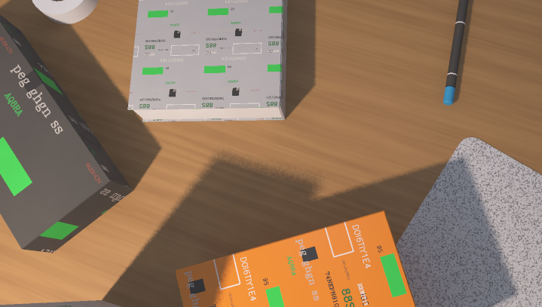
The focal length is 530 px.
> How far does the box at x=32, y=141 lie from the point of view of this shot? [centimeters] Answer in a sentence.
Seen from the camera, the box at x=32, y=141 lies at a depth of 42.7 centimetres.
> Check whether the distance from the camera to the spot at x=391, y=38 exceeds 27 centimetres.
yes
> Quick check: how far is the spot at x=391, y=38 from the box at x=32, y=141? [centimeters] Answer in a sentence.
The estimated distance from the box at x=32, y=141 to the spot at x=391, y=38 is 31.3 centimetres.
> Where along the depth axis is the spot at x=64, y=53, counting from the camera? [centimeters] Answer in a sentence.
The z-distance from the camera to the spot at x=64, y=53 is 49.7 centimetres.
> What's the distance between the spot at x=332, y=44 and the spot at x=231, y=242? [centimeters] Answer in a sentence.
As the crow flies, the spot at x=332, y=44 to the spot at x=231, y=242 is 19.4 centimetres.
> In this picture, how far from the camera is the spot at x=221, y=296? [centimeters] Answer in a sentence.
In camera coordinates, the spot at x=221, y=296 has a depth of 35.6 centimetres.
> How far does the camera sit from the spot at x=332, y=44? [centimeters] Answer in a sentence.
The camera is separated from the spot at x=332, y=44 by 46.4 centimetres.
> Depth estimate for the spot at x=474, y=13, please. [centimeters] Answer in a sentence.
The depth of the spot at x=474, y=13 is 45.3 centimetres.
